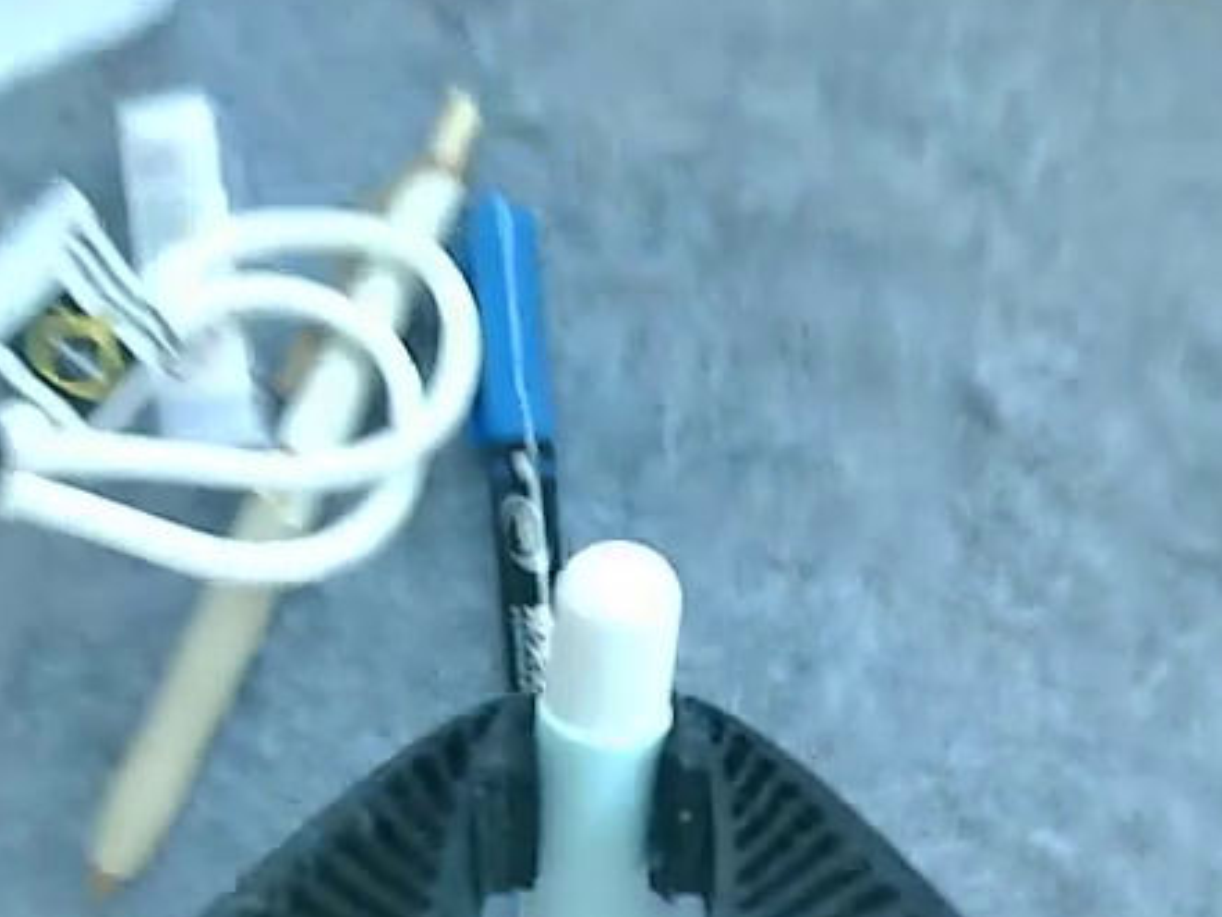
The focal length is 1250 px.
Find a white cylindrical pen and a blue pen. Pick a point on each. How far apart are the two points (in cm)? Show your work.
White cylindrical pen: pixel (619, 597), depth ≈ 12.0 cm
Blue pen: pixel (502, 259), depth ≈ 21.0 cm
Difference in the image plane ≈ 5.5 cm
Depth difference = 21.0 - 12.0 = 9.0 cm
Straight-line distance = √(difference in the image plane² + depth difference²) = √(5.5² + 9.0²) = 10.5 cm
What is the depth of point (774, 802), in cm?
11.4
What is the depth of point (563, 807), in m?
0.125
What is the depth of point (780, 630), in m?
0.207
